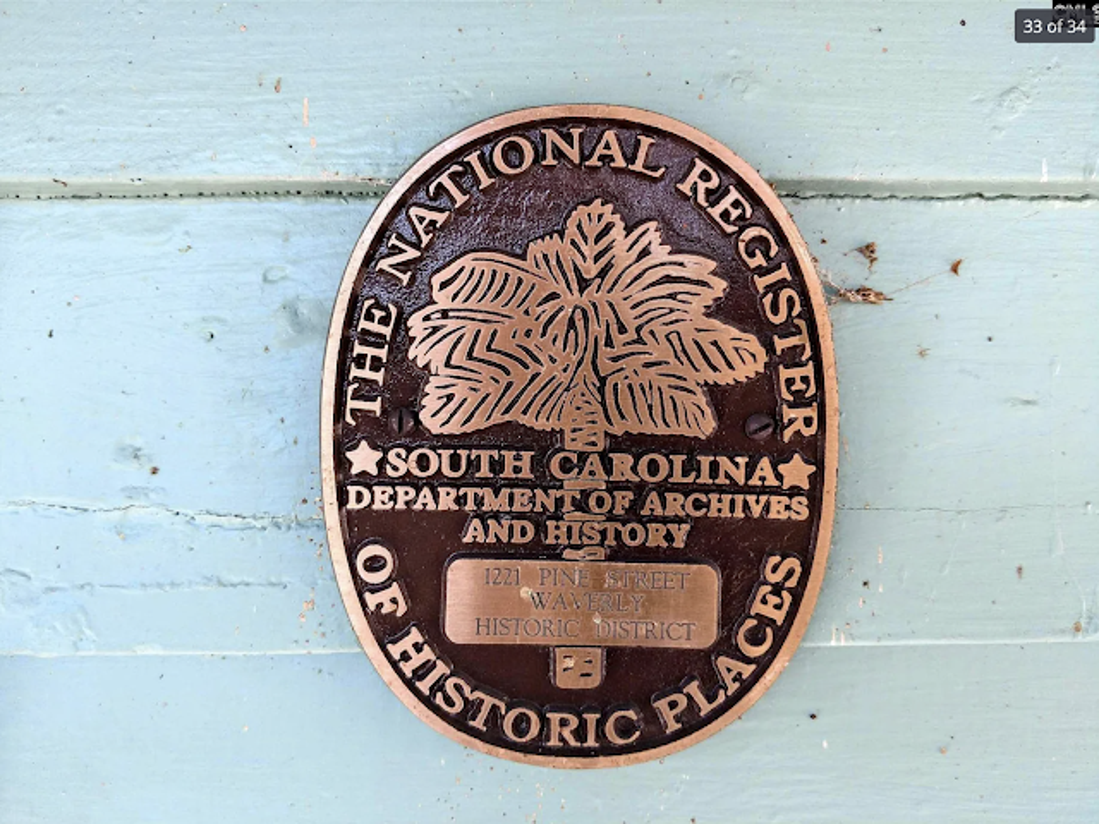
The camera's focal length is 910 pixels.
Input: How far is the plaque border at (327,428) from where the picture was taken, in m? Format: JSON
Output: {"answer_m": 0.330}
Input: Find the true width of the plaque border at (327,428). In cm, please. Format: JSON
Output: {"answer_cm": 18.7}
